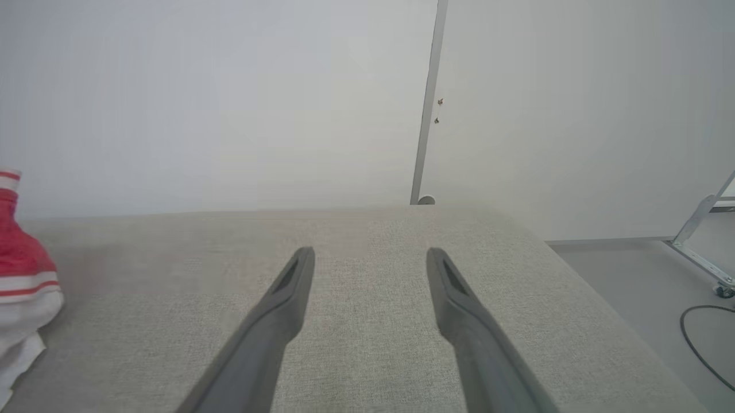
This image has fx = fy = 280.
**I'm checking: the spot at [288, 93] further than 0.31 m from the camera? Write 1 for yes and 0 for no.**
1

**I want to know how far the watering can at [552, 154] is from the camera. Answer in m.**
No watering can in view, so I can't say.

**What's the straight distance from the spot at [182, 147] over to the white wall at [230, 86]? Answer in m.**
0.148 m

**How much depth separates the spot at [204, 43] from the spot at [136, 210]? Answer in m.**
0.125 m

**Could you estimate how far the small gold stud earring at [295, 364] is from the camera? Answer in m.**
I can't answer that: there isn't a small gold stud earring in the photo.

